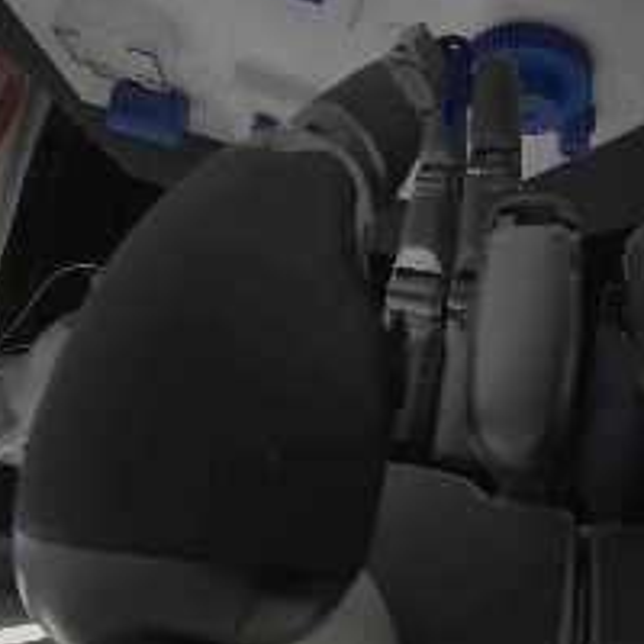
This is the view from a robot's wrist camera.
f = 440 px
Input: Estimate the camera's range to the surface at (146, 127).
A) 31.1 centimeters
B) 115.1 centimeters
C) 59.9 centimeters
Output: A
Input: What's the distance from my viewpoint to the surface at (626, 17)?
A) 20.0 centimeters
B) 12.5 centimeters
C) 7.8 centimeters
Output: B
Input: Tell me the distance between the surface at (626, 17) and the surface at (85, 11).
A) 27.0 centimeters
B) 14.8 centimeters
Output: A
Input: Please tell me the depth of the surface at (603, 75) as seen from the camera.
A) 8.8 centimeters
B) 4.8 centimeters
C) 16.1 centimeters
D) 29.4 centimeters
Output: C
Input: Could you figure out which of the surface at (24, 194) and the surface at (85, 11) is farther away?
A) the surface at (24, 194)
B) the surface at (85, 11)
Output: A
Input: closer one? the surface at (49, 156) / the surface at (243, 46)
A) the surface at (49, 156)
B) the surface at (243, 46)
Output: B
